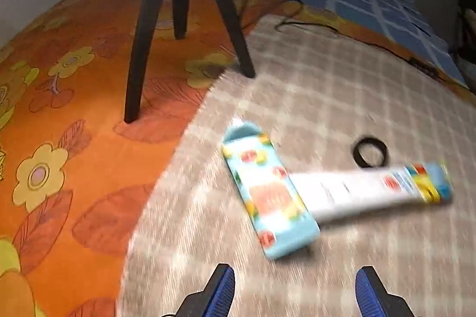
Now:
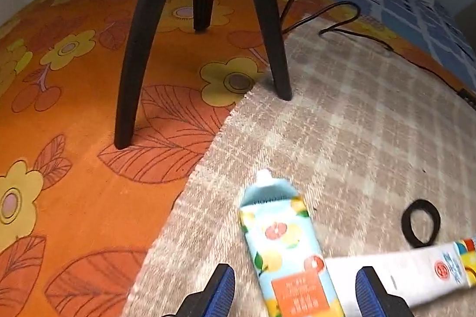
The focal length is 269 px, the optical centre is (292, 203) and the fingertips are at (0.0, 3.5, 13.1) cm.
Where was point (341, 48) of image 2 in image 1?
[294, 37]
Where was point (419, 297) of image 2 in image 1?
[372, 200]
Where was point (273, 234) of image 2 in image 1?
[247, 158]
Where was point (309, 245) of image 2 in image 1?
[273, 162]
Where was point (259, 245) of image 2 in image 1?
[237, 166]
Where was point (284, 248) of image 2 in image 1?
[256, 166]
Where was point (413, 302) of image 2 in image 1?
[368, 205]
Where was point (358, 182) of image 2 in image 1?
[313, 127]
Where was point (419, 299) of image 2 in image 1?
[373, 201]
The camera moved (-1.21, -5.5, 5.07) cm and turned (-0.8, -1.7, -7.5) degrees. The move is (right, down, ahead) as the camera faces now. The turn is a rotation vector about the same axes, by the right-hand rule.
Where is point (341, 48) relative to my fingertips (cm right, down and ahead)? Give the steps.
Same point in image 1: (294, 37)
Lens distortion: too large to triangulate
Depth ~ 26.1 cm
Right of the camera ~ 5.4 cm
Down from the camera ~ -17.3 cm
From the fingertips = (right, down, depth) - fingertips = (5.4, -17.3, 26.1) - (0.0, 3.5, 13.1) = (5.4, -20.8, 13.0) cm
Between the fingers? no
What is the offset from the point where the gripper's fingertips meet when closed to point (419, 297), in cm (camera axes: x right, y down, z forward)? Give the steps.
Same point in image 1: (372, 200)
Lens distortion: too large to triangulate
Depth ~ 15.0 cm
Right of the camera ~ 8.1 cm
Down from the camera ~ 6.0 cm
From the fingertips = (right, down, depth) - fingertips = (8.1, 6.0, 15.0) - (0.0, 3.5, 13.1) = (8.1, 2.5, 1.9) cm
Between the fingers? no
